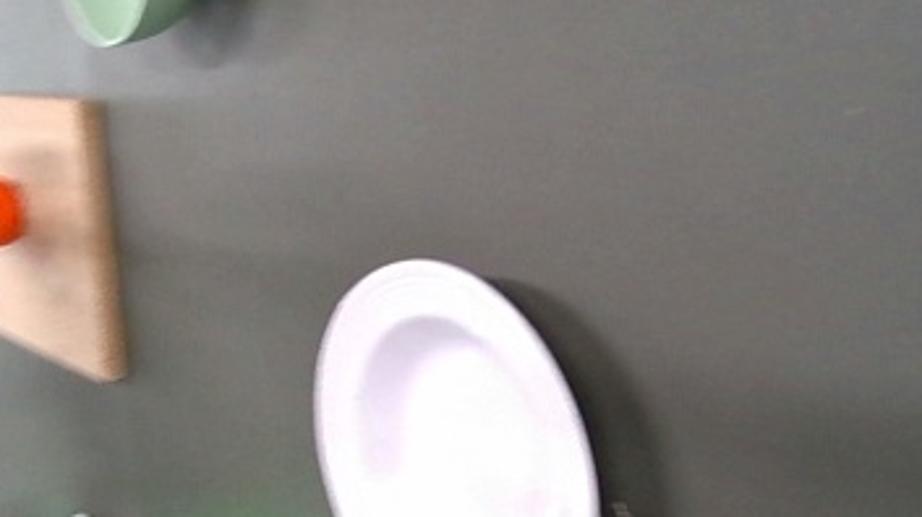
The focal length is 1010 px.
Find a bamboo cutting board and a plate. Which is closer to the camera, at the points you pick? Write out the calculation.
Bamboo cutting board: pixel (43, 291), depth ≈ 94.5 cm
Plate: pixel (455, 453), depth ≈ 56.2 cm
Depths: 56.2 < 94.5
Closer to the camera: plate
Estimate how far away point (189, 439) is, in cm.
81.0
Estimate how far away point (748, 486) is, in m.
0.44
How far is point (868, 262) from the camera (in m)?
0.38
